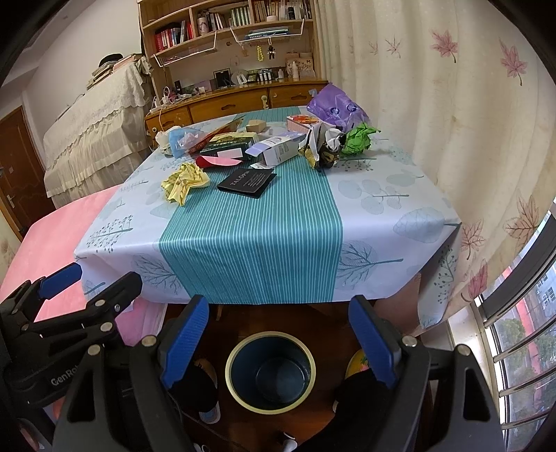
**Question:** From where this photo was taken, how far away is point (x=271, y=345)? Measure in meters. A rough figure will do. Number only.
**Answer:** 0.60

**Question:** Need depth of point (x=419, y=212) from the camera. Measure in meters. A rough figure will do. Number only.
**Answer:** 0.23

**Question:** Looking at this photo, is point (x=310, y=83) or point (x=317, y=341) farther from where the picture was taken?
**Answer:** point (x=310, y=83)

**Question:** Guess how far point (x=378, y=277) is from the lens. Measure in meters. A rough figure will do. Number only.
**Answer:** 0.28

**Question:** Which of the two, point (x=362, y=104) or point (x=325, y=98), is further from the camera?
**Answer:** point (x=362, y=104)

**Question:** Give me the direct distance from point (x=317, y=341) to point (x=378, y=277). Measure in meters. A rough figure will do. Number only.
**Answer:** 0.57

